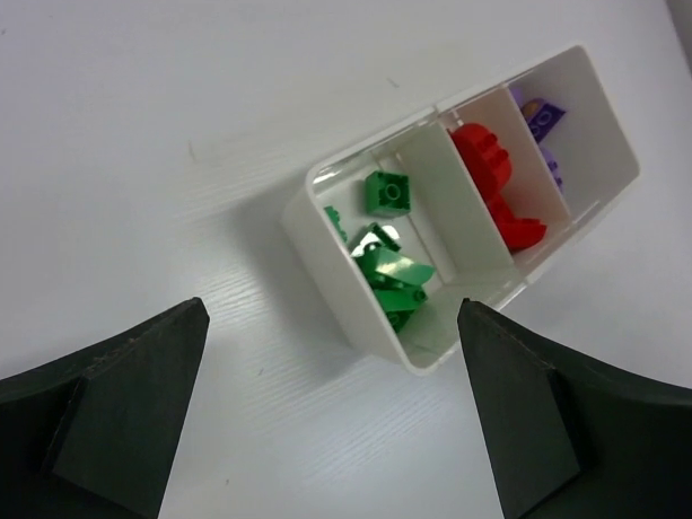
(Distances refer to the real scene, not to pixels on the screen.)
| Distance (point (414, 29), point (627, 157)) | 23 centimetres |
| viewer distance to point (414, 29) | 42 centimetres |
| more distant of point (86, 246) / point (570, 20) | point (570, 20) |
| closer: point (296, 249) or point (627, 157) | point (296, 249) |
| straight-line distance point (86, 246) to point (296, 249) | 14 centimetres |
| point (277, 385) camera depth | 32 centimetres |
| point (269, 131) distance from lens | 34 centimetres |
